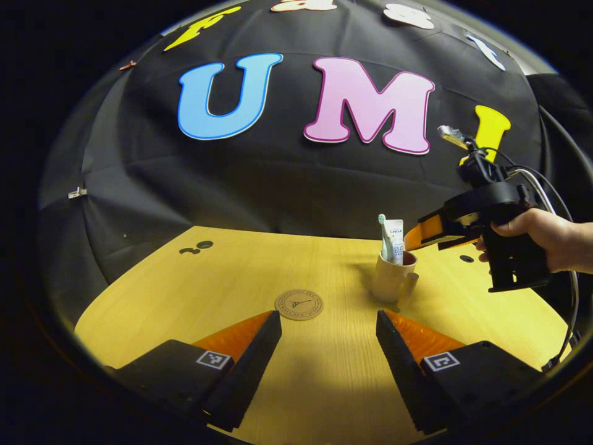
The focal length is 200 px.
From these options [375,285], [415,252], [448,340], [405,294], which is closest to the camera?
[448,340]

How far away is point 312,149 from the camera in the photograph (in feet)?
1.629

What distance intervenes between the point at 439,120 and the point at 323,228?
541 millimetres

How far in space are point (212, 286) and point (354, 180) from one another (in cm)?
47.3

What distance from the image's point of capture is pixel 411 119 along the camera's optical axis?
0.414 metres

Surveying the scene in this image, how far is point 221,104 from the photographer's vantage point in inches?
16.82

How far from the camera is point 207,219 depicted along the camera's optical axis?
25.33 inches

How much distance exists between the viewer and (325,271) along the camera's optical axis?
44.2 centimetres

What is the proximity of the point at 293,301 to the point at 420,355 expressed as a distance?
29.0 cm

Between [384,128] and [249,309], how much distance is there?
581 mm

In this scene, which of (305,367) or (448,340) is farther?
(305,367)

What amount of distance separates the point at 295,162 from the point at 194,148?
1.030 feet

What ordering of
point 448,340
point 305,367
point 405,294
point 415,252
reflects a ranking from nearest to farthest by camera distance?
point 448,340 → point 305,367 → point 405,294 → point 415,252

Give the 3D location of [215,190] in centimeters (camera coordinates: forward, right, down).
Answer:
(58.3, -25.9, -11.3)

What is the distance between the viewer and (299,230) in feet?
2.088

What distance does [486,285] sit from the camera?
310 mm

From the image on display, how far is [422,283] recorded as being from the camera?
367 mm

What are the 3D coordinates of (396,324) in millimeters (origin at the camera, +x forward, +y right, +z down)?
(110, 68, 83)

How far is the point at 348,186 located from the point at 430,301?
404mm

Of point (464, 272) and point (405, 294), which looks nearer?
point (405, 294)

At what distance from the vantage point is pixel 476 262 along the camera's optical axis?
1.403ft

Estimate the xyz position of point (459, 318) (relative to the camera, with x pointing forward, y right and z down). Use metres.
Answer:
(0.238, 0.302, 0.213)

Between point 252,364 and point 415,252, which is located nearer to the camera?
point 252,364
